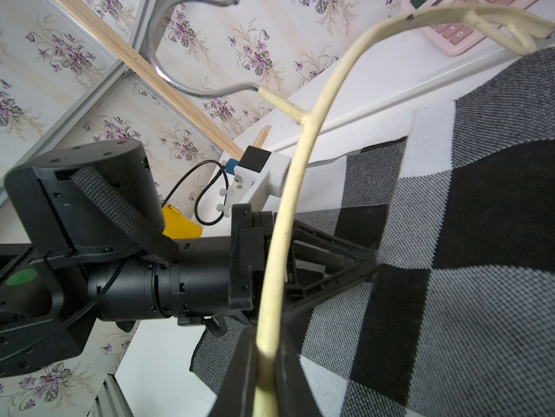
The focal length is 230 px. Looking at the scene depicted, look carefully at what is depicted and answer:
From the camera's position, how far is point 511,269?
127mm

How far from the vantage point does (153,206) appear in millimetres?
154

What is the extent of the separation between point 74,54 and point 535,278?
95.0cm

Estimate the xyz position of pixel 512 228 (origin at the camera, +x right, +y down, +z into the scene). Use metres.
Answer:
(0.124, 0.010, 0.133)

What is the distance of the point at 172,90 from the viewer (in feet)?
1.534

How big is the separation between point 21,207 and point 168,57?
0.742 meters

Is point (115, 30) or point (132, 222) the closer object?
point (132, 222)

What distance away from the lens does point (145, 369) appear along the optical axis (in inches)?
16.86

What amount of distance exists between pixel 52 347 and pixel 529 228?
0.900 ft

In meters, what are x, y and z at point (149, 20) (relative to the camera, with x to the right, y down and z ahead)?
(-0.327, -0.446, 0.569)

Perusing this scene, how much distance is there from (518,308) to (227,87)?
76.6cm

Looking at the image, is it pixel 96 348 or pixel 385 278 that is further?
pixel 96 348

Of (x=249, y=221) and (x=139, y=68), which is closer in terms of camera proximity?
(x=249, y=221)

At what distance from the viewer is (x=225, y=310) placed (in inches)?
6.21

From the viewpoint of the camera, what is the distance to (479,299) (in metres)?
0.133

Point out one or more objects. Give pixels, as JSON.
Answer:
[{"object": "hanger", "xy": [284, 217]}]

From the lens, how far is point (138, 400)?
388 millimetres

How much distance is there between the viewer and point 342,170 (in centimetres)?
32.1
